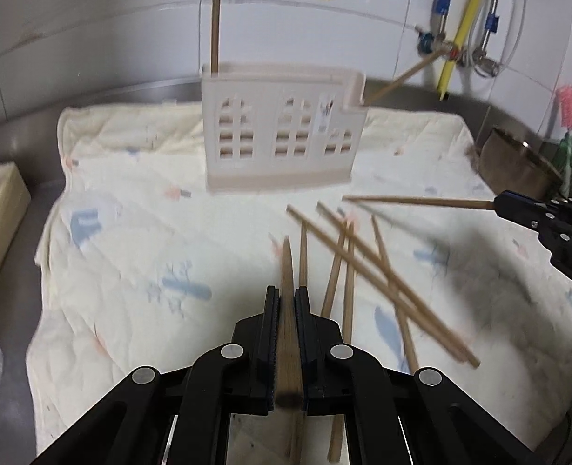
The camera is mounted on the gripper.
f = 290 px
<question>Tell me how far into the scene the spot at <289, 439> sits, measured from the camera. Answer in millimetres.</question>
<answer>158 mm.</answer>
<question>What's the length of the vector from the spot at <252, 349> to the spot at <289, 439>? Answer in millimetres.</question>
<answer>131 mm.</answer>
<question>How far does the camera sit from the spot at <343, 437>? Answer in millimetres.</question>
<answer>161 mm.</answer>
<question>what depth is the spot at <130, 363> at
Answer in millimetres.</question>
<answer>181 mm.</answer>
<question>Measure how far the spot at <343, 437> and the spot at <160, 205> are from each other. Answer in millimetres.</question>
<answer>293 mm.</answer>
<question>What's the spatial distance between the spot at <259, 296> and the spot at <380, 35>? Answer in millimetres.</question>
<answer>436 mm.</answer>
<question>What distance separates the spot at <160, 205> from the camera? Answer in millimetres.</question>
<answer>308 mm.</answer>
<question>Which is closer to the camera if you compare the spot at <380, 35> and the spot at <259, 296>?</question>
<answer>The spot at <259, 296>.</answer>
